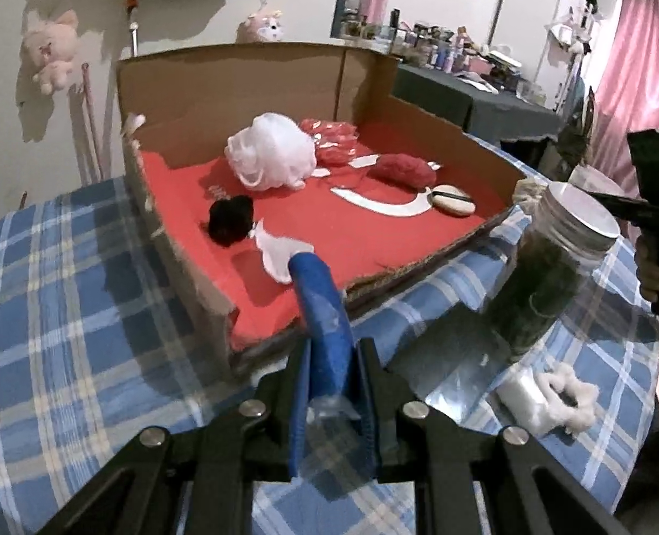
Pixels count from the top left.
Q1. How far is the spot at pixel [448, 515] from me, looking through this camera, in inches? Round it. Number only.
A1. 2

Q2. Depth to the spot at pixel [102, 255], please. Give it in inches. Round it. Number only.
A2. 9

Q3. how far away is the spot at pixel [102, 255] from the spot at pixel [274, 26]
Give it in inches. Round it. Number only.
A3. 43

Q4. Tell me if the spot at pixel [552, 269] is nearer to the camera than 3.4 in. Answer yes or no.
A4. No

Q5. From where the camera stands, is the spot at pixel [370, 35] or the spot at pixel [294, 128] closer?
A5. spot at pixel [294, 128]

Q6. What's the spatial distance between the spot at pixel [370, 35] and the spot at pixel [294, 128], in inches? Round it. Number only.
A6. 51

